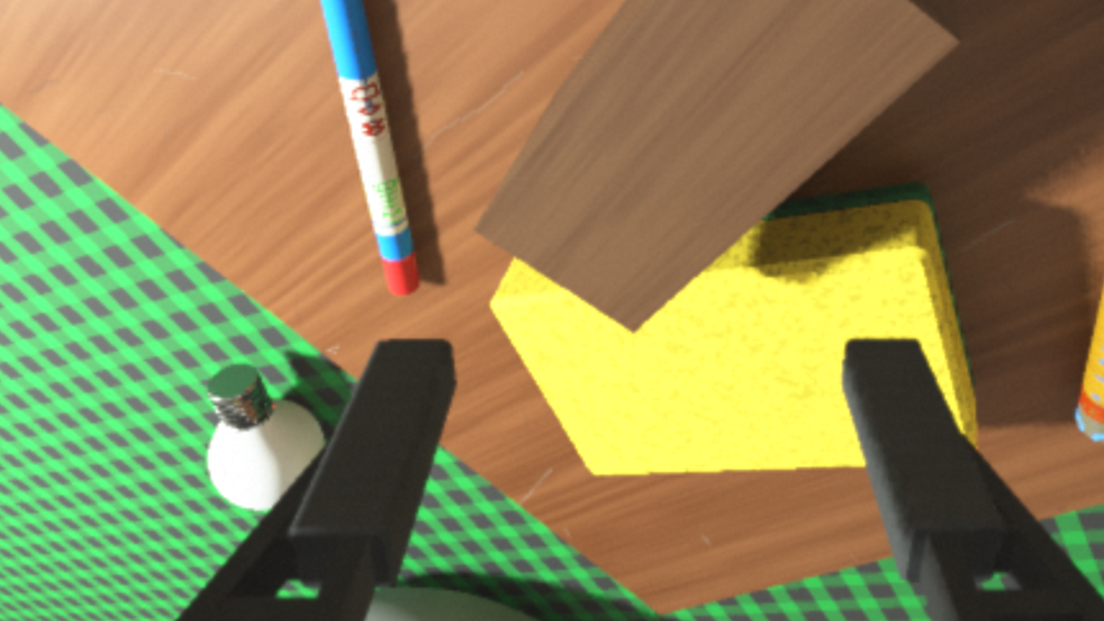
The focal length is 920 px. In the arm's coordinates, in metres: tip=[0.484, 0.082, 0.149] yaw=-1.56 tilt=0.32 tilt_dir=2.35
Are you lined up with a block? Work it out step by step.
Block: pixel (733, 65)
Going straight down, the gripper lands at: (721, 127)
Offset right in the picture ≈ 0.001 m
Offset up in the picture ≈ 0.013 m
Picture right, in the arm's axes = (cos(yaw), sin(yaw)) = (cos(-1.56), sin(-1.56)) = (0.011, -1.000)
Picture up, in the arm's axes = (-sin(yaw), cos(yaw)) = (1.000, 0.011)
Move = offset right * picture right + offset up * picture up = 0.001 * (0.011, -1.000) + 0.013 * (1.000, 0.011) = (0.013, -0.001) m
Target = tip + move = (0.484, 0.082) + (0.013, -0.001) = (0.497, 0.081) m
Length of the move = sqrt(0.013^2 + (-0.001)^2) = 0.013 m
Lined up (within 0.02 m)? 0.013 < 0.02, so yes
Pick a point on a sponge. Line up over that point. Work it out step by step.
Sponge: pixel (750, 342)
Going straight down, the gripper lands at: (721, 127)
Offset right in the picture ≈ 0.006 m
Offset up in the picture ≈ -0.079 m
Picture right, in the arm's axes = (cos(yaw), sin(yaw)) = (cos(-1.56), sin(-1.56)) = (0.011, -1.000)
Picture up, in the arm's axes = (-sin(yaw), cos(yaw)) = (1.000, 0.011)
Move = offset right * picture right + offset up * picture up = 0.006 * (0.011, -1.000) + (-0.079) * (1.000, 0.011) = (-0.079, -0.007) m
Target = tip + move = (0.484, 0.082) + (-0.079, -0.007) = (0.405, 0.075) m
Length of the move = sqrt((-0.079)^2 + (-0.007)^2) = 0.079 m
Lined up to begin with (within 0.02 m)? 0.079 >= 0.02, so no
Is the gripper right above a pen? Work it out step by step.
Pen: pixel (345, 16)
Going straight down, the gripper lands at: (721, 127)
Offset right in the picture ≈ -0.096 m
Offset up in the picture ≈ -0.012 m (measured parallel to the ground, though from here the point appears above the landing spot)
Picture right, in the arm's axes = (cos(yaw), sin(yaw)) = (cos(-1.56), sin(-1.56)) = (0.011, -1.000)
Picture up, in the arm's axes = (-sin(yaw), cos(yaw)) = (1.000, 0.011)
Move = offset right * picture right + offset up * picture up = -0.096 * (0.011, -1.000) + (-0.012) * (1.000, 0.011) = (-0.013, 0.096) m
Target = tip + move = (0.484, 0.082) + (-0.013, 0.096) = (0.471, 0.178) m
Length of the move = sqrt((-0.013)^2 + 0.096^2) = 0.097 m
Lined up (within 0.02 m)? 0.097 >= 0.02, so no
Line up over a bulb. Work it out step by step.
Bulb: pixel (258, 440)
Going straight down, the gripper lands at: (721, 127)
Offset right in the picture ≈ -0.157 m
Offset up in the picture ≈ -0.169 m
Picture right, in the arm's axes = (cos(yaw), sin(yaw)) = (cos(-1.56), sin(-1.56)) = (0.011, -1.000)
Picture up, in the arm's axes = (-sin(yaw), cos(yaw)) = (1.000, 0.011)
Move = offset right * picture right + offset up * picture up = -0.157 * (0.011, -1.000) + (-0.169) * (1.000, 0.011) = (-0.171, 0.155) m
Target = tip + move = (0.484, 0.082) + (-0.171, 0.155) = (0.313, 0.237) m
Length of the move = sqrt((-0.171)^2 + 0.155^2) = 0.231 m
Lined up to begin with (within 0.02 m)? 0.231 >= 0.02, so no
